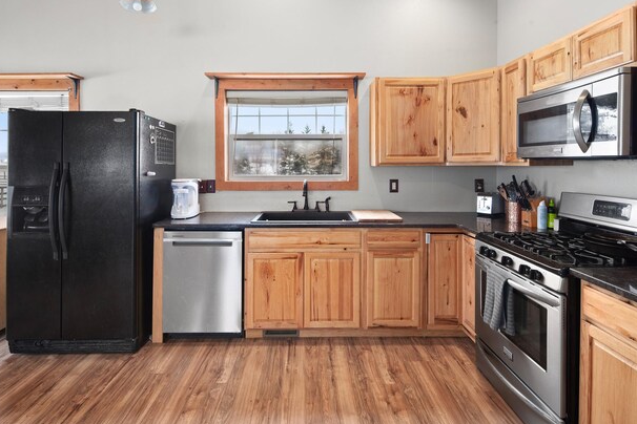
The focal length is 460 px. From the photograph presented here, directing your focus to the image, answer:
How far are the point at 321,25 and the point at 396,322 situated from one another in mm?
2524

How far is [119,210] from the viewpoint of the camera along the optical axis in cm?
313

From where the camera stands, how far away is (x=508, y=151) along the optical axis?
10.3ft

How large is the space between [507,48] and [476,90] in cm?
71

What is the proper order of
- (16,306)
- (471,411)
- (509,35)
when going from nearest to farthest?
(471,411) → (16,306) → (509,35)

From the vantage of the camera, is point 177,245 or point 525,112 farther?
point 177,245

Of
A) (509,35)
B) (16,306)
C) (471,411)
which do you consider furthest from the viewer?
(509,35)

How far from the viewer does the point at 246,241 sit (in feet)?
10.8

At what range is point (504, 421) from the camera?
2259 mm

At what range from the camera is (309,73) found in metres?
3.83

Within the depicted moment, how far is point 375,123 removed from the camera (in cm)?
362

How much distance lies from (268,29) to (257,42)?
5.7 inches

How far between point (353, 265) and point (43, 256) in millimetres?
2138

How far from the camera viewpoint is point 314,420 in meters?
2.28

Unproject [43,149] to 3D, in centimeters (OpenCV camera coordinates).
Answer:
(-185, -42, 310)

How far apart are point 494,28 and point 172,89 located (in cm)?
281

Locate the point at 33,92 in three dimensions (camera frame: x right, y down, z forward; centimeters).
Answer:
(-248, -104, 400)

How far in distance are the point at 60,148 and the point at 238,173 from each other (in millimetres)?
1405

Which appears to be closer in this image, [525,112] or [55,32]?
[525,112]

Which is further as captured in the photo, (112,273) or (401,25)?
(401,25)

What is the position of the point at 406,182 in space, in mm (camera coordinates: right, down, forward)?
(763, -260, 3989)

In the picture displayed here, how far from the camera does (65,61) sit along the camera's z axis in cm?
396

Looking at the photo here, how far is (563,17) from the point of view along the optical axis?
9.90 ft
